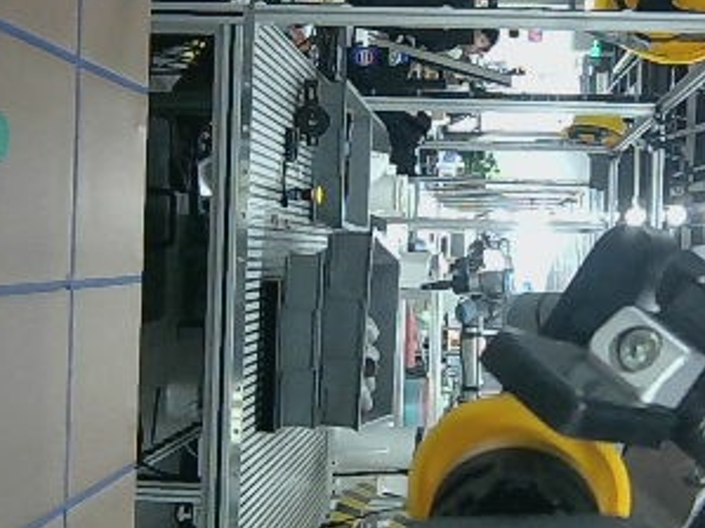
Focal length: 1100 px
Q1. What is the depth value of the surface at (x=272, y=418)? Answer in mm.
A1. 2180 millimetres

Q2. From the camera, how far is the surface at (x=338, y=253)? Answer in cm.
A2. 219.6 centimetres

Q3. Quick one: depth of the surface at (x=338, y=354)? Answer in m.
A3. 2.179 metres

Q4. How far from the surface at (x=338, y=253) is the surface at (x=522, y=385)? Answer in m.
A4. 1.942 metres

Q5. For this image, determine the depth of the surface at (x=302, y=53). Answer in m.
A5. 2.418 metres

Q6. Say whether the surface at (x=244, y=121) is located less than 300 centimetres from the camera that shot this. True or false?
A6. true

